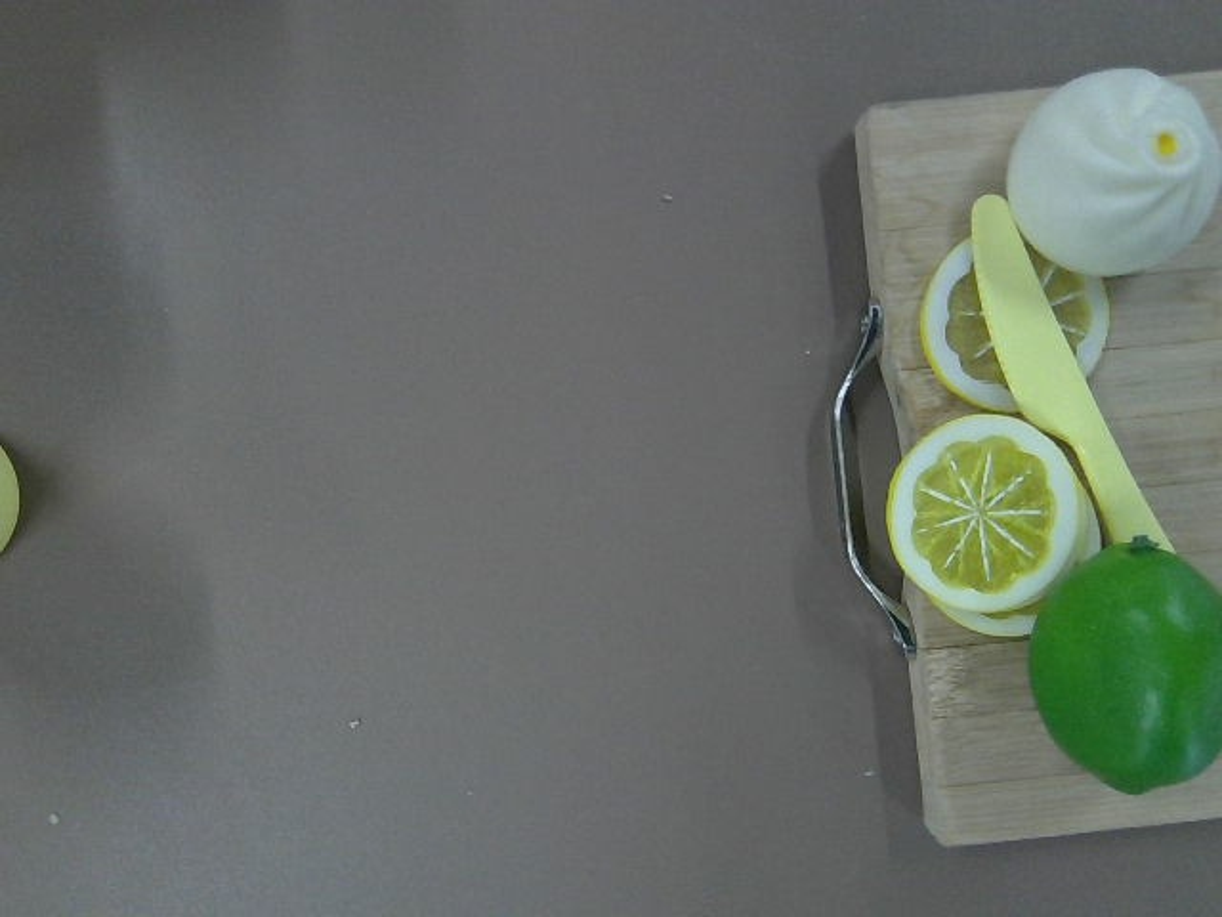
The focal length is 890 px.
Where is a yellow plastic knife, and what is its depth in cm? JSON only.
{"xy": [1045, 381], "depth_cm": 27.0}
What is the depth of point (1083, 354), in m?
0.275
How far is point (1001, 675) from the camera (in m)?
0.278
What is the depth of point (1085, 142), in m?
0.245
